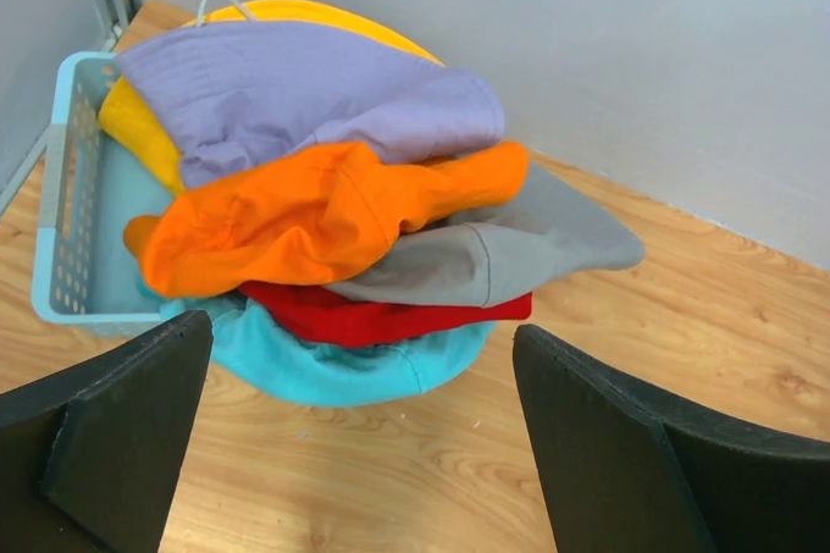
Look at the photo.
If you trim the photo inward from its right edge, which gets cut off first, the yellow hat at x=136, y=126 or the teal hat at x=349, y=364? Answer: The teal hat.
If the image were rotated 90 degrees clockwise, would the yellow hat at x=136, y=126 be below or above the red hat at x=374, y=318? Answer: Above.
Quick one, camera's view: which side of the grey hat at x=501, y=247 is farther from the gripper, left or right? Answer: Right.
